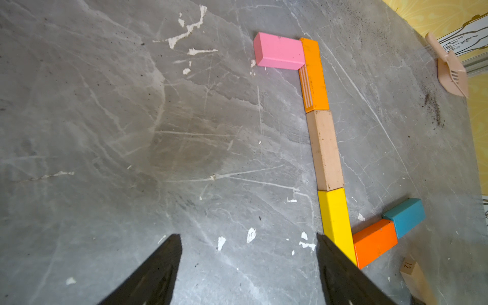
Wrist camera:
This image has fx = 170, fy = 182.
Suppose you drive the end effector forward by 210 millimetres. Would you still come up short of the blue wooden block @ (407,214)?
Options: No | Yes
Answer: No
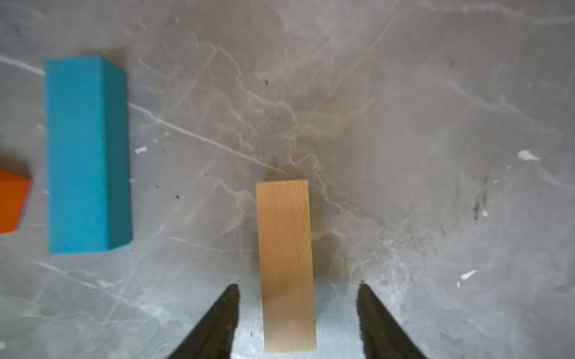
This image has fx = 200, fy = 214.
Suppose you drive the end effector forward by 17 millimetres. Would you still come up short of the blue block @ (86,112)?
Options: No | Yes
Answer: Yes
